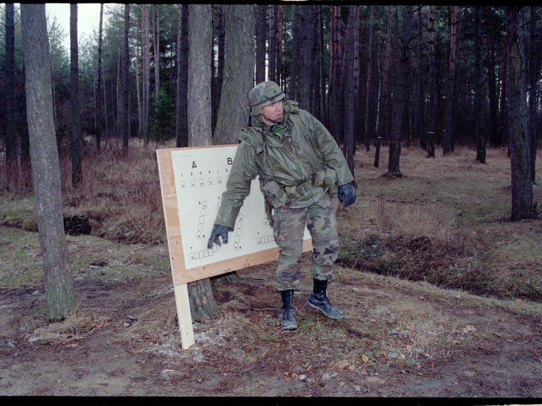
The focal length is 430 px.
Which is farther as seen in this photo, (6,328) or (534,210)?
(534,210)

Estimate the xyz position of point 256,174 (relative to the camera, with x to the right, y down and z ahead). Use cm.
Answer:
(-14, -28, 423)

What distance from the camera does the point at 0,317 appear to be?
4.62 meters

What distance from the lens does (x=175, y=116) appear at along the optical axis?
28.7 metres

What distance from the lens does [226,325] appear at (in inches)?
167

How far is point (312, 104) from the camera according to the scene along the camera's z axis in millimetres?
18031

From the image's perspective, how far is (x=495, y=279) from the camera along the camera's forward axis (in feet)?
20.2

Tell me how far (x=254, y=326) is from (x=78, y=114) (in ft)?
35.7

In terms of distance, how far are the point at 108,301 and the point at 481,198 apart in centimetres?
977

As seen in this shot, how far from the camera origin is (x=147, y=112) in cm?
2689

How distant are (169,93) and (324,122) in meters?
13.8

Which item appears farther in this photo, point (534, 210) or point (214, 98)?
point (214, 98)

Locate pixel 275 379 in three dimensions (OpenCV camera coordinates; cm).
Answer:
(3, 139, 340)

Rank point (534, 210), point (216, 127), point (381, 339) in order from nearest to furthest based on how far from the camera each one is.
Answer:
point (381, 339), point (216, 127), point (534, 210)

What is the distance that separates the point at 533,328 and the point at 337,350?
2125 mm

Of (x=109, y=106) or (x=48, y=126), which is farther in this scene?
(x=109, y=106)

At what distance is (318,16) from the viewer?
62.7 ft

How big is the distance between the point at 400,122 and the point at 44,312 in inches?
554

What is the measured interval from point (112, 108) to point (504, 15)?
3190 centimetres

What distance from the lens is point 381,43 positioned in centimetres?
3488

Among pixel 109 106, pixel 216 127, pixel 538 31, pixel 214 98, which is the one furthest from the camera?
pixel 109 106

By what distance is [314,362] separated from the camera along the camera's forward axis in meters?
3.61

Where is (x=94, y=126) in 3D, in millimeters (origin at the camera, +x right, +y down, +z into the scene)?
(-10647, -4595, 26345)
